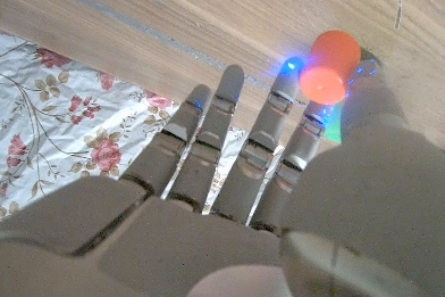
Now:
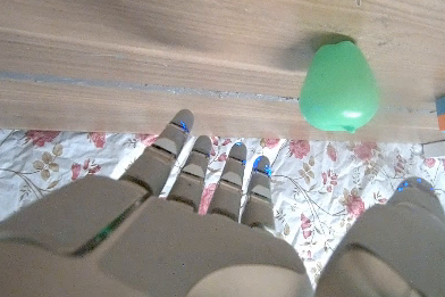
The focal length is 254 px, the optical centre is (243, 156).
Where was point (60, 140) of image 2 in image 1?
[69, 69]
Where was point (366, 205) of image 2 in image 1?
hidden
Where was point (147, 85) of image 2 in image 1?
[172, 40]
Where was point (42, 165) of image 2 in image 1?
[44, 86]
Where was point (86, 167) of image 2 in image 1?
[86, 104]
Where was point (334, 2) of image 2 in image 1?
[374, 17]
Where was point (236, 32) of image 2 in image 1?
[276, 14]
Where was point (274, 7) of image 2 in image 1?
[319, 1]
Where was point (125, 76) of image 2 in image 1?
[155, 23]
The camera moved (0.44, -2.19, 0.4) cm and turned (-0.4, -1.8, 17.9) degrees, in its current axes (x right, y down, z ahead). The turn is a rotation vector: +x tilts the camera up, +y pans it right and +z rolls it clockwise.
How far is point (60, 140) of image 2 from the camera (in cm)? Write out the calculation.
In image 1: (69, 69)
Lens distortion: small, but non-square pixels can throw off triangulation
Depth by eye ≈ 51.0 cm
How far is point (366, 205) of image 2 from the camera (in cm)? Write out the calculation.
In image 1: hidden, so can't triangulate
Depth by eye ≈ 69.4 cm
